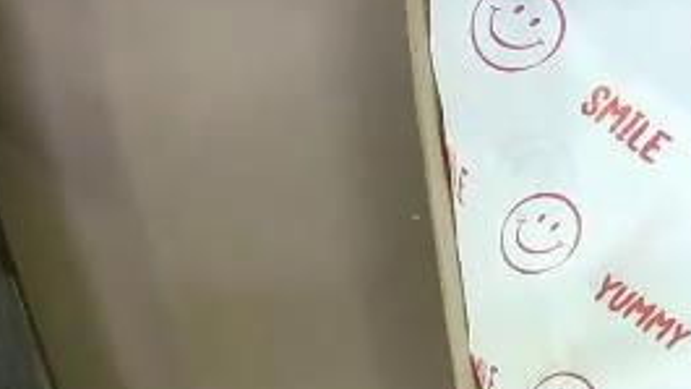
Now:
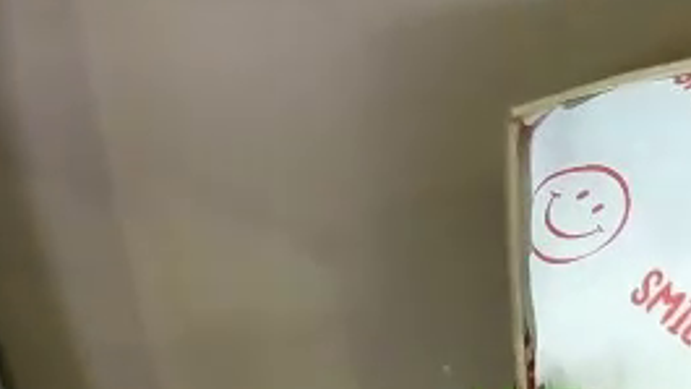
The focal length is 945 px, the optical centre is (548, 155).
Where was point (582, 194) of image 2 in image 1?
[519, 8]
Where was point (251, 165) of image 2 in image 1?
[222, 21]
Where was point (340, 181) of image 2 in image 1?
[302, 31]
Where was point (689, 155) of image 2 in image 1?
out of view
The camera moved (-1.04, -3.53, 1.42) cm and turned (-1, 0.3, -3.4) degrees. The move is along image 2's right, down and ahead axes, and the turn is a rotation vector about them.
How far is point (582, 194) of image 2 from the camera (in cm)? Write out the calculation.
Match in image 1: (519, 8)
Lens distortion: small
Corrected for the turn = (519, 8) rotated by (1, -0.3, 3.4) degrees = (523, -11)
Disparity in y = -11 - 194 = -205 px
Pixels from centre = -11 - 155 = -166 px
Depth = (focal length × move down - pixels from centre × move ahead) / disparity = (945 × (-3.53) - (-166) × 1.42) / (-205) = (-3335.85 - (-235.72)) / (-205) = -3100.13 / (-205) = 15.1 cm
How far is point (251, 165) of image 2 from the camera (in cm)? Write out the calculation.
Match in image 1: (222, 21)
Lens distortion: too large to triangulate
Estimated depth ≈ 16.4 cm
